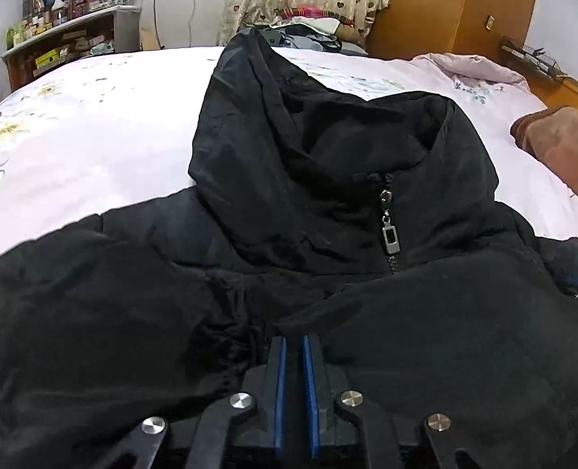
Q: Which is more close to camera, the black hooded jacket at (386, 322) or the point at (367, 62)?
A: black hooded jacket at (386, 322)
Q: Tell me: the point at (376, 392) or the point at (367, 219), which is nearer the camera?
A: point at (376, 392)
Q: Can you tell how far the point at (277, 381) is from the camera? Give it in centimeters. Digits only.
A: 8.2
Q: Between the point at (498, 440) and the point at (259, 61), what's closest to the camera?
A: point at (498, 440)
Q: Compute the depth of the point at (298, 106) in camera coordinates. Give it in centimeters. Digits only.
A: 22.2
